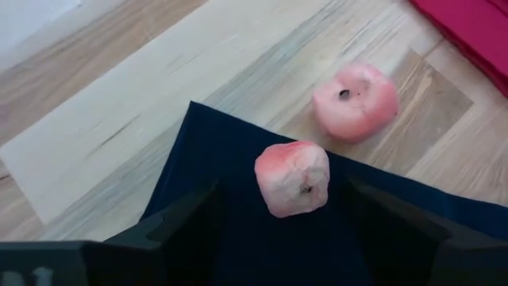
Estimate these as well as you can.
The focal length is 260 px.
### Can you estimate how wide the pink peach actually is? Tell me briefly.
0.026 m

